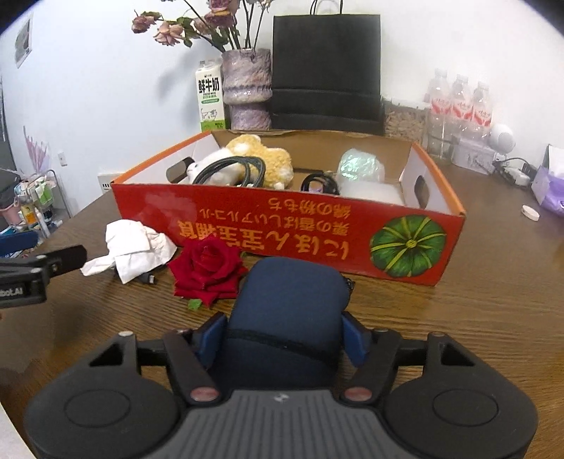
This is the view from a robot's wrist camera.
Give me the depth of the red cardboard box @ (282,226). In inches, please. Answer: Maybe 8.0 inches.
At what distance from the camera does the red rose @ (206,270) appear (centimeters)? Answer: I'd say 18.6 centimeters.
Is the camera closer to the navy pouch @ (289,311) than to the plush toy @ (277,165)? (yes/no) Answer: yes
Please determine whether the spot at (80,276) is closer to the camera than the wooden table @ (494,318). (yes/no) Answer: no
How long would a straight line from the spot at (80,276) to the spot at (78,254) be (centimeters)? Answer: About 10.1 centimeters apart.
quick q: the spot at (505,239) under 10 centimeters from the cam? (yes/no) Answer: no
